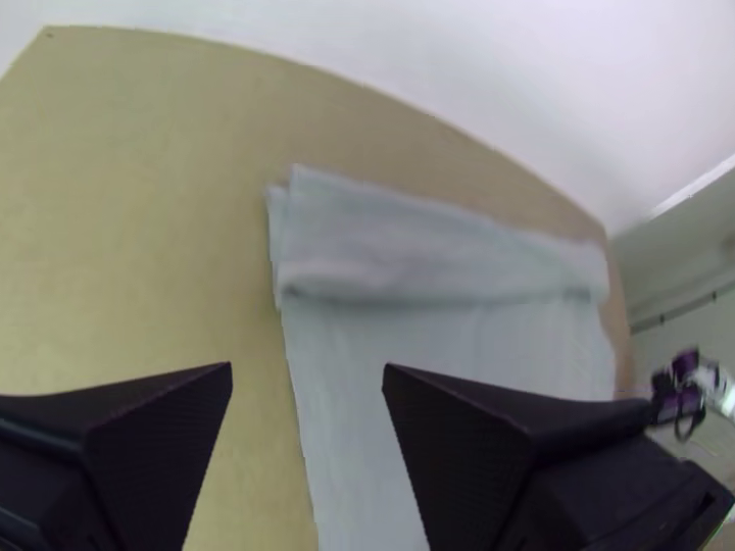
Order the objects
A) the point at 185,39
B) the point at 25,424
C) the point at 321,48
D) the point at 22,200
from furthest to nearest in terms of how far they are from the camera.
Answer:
the point at 321,48
the point at 185,39
the point at 22,200
the point at 25,424

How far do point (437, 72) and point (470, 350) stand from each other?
37.4 centimetres

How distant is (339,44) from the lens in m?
0.383

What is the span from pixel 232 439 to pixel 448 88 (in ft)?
1.686

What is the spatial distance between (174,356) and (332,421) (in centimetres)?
12.7

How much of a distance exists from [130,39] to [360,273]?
15.10 inches

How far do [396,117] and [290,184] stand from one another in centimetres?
21.5

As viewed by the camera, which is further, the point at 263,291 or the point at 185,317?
the point at 263,291

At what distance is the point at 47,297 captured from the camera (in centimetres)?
17.0

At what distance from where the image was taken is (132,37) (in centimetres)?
27.4

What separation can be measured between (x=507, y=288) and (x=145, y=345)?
0.398 meters

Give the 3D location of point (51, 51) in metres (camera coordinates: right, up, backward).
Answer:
(-0.340, 0.265, -0.211)

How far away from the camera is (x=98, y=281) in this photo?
0.195 m

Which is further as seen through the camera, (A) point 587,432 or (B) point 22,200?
(B) point 22,200

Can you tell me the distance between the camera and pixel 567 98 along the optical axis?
47.8 cm

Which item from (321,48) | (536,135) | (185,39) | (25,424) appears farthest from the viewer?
(536,135)

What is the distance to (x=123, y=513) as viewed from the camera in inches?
1.49

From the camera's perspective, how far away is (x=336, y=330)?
284 millimetres

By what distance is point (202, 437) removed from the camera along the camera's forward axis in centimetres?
7.5

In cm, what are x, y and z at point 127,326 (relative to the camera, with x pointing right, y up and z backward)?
(-16.2, -3.5, -19.8)

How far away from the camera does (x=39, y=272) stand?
0.557ft

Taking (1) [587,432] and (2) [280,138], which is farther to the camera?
(2) [280,138]

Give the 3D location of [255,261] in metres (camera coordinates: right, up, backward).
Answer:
(-0.087, 0.011, -0.267)
